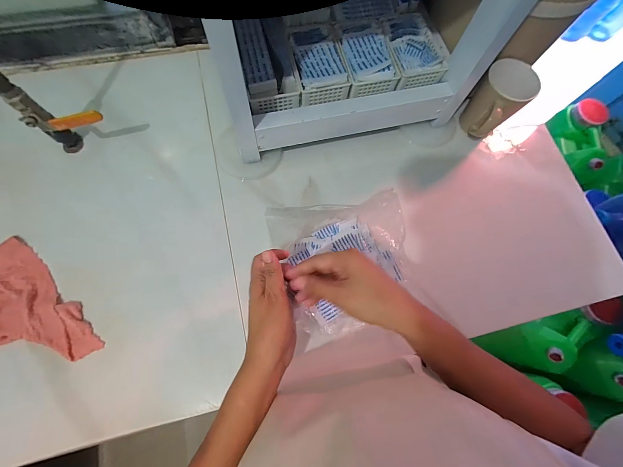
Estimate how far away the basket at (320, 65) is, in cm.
43.7
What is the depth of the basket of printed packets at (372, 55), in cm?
44.5
